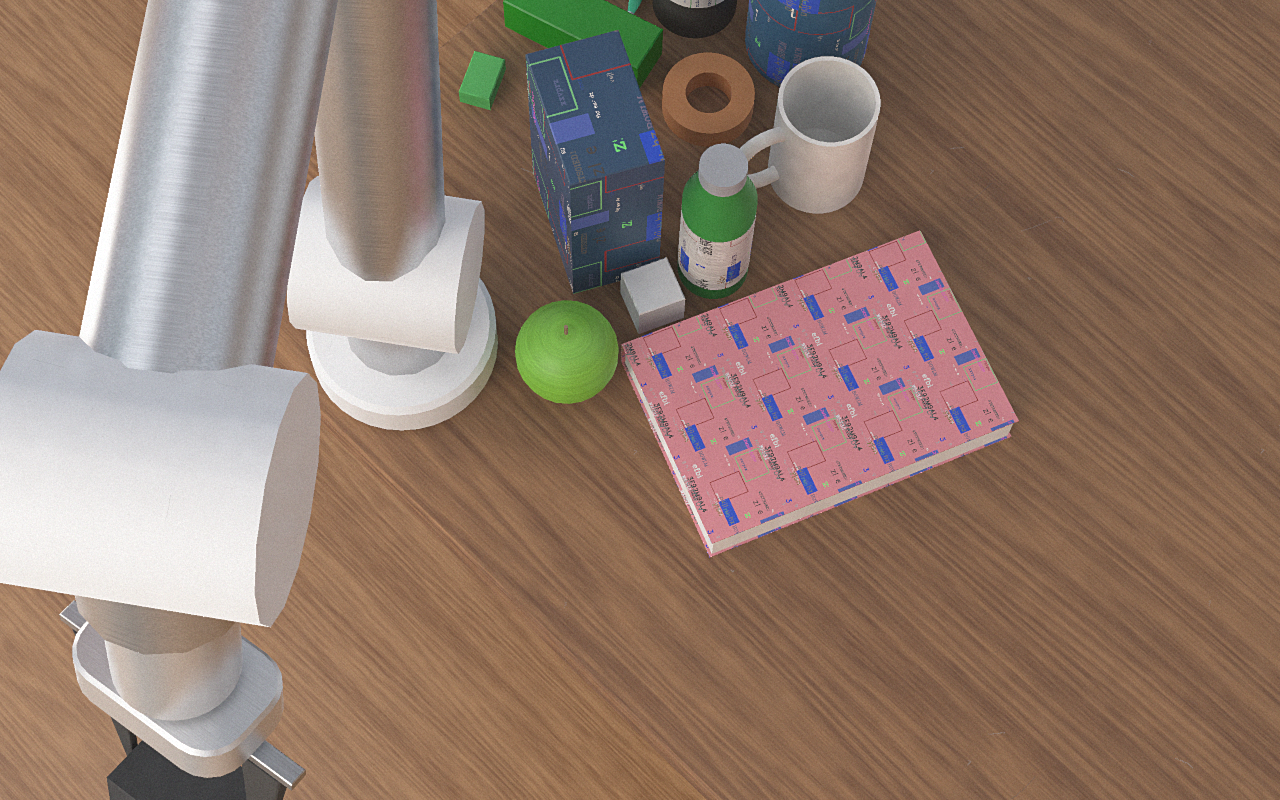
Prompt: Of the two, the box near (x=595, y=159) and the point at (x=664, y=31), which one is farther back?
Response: The point at (x=664, y=31).

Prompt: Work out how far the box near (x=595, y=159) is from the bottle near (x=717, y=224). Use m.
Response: 0.09 meters.

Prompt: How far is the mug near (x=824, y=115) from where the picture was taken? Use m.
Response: 1.51 meters.

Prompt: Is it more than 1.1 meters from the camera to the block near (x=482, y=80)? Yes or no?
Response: Yes.

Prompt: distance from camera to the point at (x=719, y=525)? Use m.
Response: 1.39 meters.

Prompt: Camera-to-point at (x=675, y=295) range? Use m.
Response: 1.45 meters.

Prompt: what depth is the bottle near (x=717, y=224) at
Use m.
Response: 1.38 meters.

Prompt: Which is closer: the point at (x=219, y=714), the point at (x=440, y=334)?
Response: The point at (x=219, y=714).

